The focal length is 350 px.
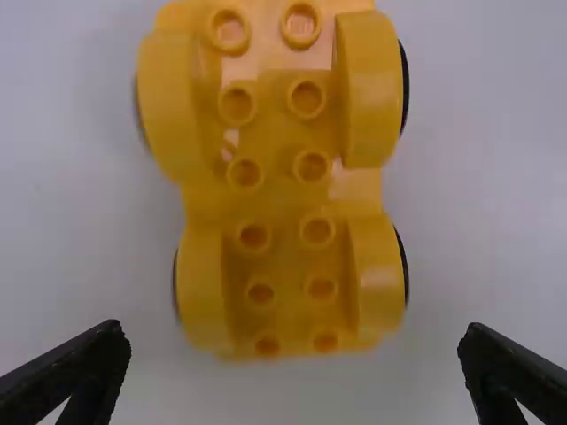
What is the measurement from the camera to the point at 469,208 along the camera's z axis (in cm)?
11.3

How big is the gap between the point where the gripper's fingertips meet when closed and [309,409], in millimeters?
54

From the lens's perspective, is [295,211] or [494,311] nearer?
[295,211]

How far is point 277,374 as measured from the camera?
12.7cm

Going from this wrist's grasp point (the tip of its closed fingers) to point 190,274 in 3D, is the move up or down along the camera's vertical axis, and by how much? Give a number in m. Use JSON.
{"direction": "up", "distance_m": 0.020}

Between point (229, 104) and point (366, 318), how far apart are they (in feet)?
0.20

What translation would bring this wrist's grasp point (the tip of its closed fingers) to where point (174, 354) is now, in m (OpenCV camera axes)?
(-0.042, 0.015, 0.028)

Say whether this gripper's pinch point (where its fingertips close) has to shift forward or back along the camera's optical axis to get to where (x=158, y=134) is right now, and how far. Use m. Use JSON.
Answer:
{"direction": "back", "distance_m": 0.022}

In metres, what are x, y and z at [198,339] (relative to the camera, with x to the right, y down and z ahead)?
(-0.024, 0.032, 0.088)

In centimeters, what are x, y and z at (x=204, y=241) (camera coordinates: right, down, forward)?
(-2.2, 0.6, 8.7)

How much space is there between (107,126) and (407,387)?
138 mm

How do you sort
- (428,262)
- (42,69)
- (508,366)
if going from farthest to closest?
(428,262)
(42,69)
(508,366)

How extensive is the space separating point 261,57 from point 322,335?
72 mm

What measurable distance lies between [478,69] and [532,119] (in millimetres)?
24

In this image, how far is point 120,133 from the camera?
0.10 m

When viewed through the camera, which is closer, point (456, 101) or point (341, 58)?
point (341, 58)

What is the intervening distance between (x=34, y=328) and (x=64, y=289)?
0.02 metres

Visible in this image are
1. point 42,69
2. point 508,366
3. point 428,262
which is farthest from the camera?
point 428,262

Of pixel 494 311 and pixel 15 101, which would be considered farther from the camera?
pixel 494 311

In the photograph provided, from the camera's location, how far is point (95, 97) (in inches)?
3.93

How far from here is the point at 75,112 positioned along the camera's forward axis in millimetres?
101

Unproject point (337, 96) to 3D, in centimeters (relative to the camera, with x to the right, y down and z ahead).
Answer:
(1.1, -2.8, 8.0)

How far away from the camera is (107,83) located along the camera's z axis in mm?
99

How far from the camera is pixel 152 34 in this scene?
74 millimetres

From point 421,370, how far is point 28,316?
0.462ft

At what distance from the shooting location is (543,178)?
4.39 inches

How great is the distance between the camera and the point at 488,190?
0.367 feet
